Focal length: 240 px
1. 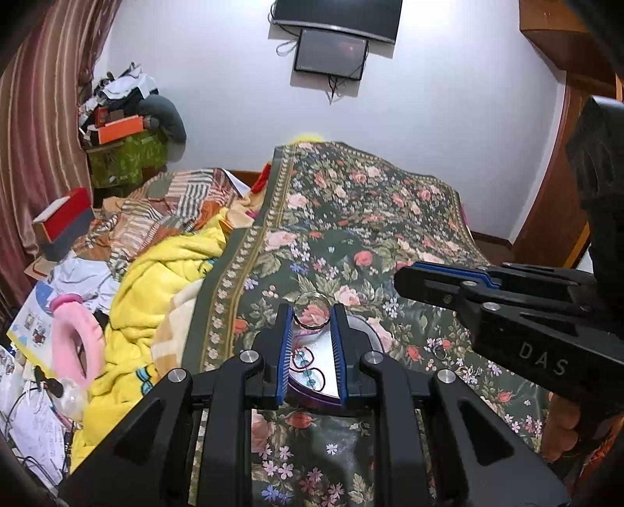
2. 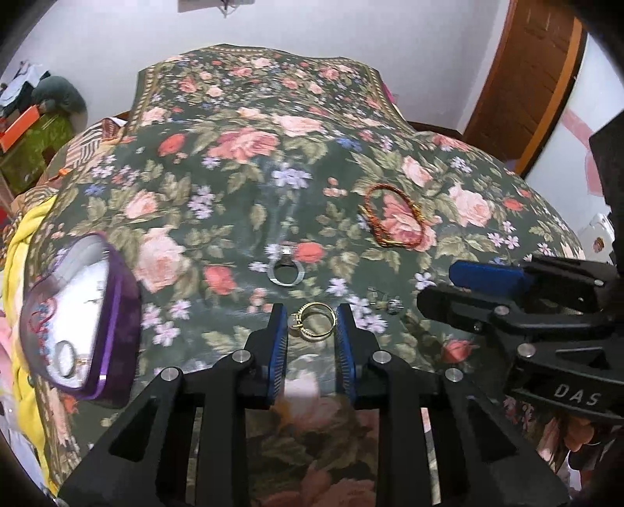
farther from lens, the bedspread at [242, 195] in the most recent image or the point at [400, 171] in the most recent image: point at [400, 171] in the most recent image
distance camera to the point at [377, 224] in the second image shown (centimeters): 18.0
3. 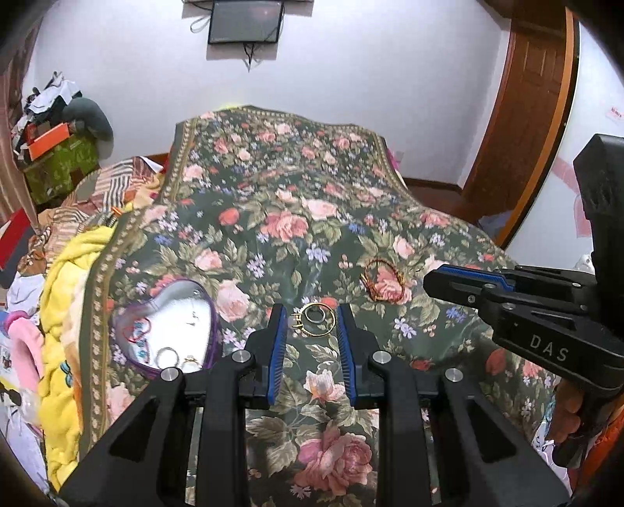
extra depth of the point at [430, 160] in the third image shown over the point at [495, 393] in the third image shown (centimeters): 170.0
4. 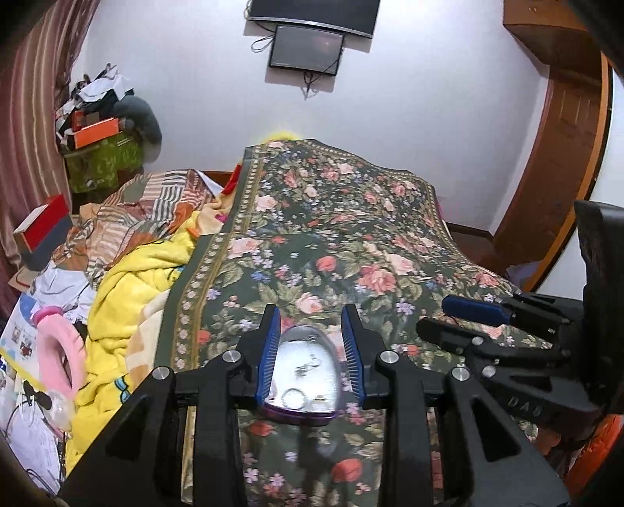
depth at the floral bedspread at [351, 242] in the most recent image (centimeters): 39.7
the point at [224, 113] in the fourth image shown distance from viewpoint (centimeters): 124.5
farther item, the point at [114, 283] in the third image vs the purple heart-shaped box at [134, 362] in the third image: point at [114, 283] in the third image
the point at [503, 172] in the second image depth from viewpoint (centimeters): 21.4
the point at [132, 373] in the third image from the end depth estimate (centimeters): 8.7
